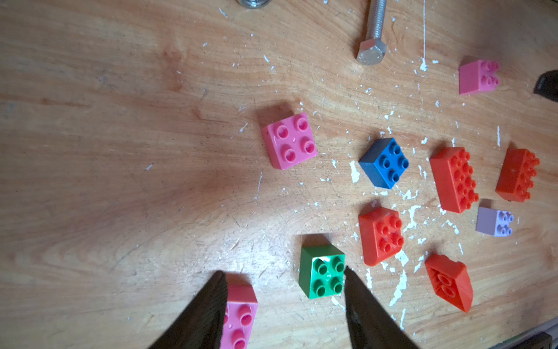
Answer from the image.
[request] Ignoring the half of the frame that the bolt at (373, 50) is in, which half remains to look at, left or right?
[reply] left
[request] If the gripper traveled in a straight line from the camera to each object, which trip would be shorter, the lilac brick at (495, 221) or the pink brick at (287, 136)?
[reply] the pink brick
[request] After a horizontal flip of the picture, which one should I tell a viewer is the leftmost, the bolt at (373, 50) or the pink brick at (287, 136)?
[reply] the bolt
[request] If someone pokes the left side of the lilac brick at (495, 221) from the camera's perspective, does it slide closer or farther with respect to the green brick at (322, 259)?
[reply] farther
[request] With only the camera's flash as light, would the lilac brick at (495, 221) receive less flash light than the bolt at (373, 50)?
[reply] yes
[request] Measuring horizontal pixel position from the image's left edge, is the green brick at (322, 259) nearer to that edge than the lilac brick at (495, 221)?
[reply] yes
